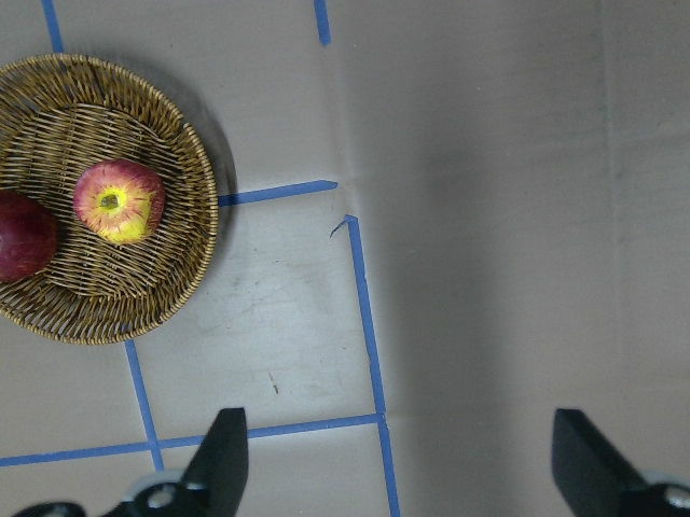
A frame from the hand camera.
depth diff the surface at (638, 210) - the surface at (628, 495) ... 35.7 centimeters
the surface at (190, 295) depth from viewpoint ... 44.5 centimeters
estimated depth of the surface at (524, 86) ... 43.7 centimeters
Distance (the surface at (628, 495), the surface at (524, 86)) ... 40.0 centimeters
